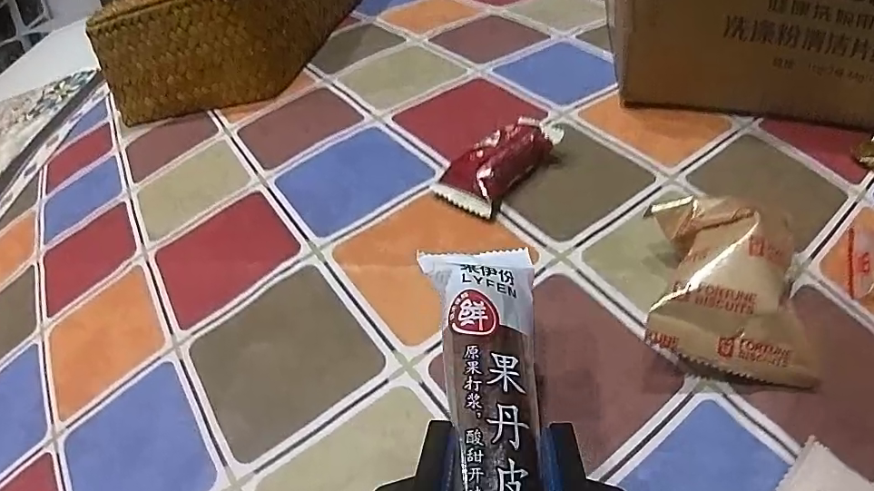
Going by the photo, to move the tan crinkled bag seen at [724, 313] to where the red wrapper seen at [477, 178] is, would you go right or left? Left
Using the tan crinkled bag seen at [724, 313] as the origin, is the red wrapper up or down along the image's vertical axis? Up
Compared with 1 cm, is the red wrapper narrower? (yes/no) No
